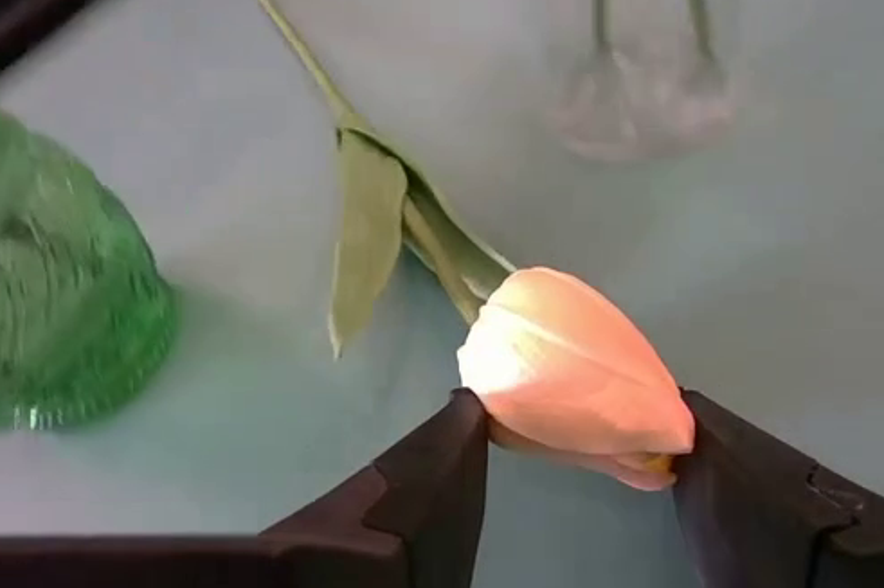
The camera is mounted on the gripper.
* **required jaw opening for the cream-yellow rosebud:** 39 millimeters
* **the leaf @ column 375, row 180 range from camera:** 156 millimeters
